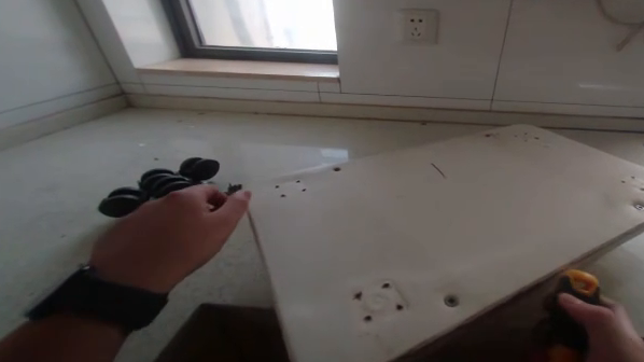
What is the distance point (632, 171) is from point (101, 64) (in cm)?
114.3

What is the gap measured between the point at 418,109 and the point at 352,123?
17.1 cm

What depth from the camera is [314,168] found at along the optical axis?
46.8 centimetres

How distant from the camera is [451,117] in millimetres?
731

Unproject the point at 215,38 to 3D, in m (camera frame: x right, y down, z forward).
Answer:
(-0.320, -0.576, 1.066)

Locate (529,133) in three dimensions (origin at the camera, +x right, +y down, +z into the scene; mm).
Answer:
(334, -98, 480)

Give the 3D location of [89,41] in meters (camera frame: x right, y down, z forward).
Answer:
(-0.517, -0.432, 0.885)

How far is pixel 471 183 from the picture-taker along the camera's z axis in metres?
0.377

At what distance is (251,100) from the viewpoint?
89.7 centimetres

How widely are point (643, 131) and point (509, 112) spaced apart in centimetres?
35.1

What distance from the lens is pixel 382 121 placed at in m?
0.797

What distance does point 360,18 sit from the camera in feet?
2.098

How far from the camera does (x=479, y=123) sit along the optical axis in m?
0.724

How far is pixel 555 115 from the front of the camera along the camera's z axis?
678 millimetres

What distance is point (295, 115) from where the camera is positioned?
0.875 metres

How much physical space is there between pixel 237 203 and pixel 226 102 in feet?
2.133

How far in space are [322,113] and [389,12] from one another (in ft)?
1.140
